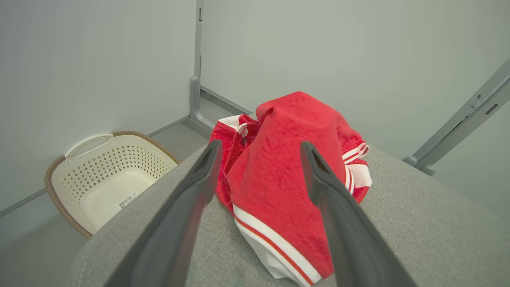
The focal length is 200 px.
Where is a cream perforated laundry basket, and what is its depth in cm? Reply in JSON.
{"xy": [107, 171], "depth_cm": 56.6}
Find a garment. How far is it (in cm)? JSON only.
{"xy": [278, 179], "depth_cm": 19.1}
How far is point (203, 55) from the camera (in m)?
0.895
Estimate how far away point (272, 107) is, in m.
0.218
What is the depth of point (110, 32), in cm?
40.5
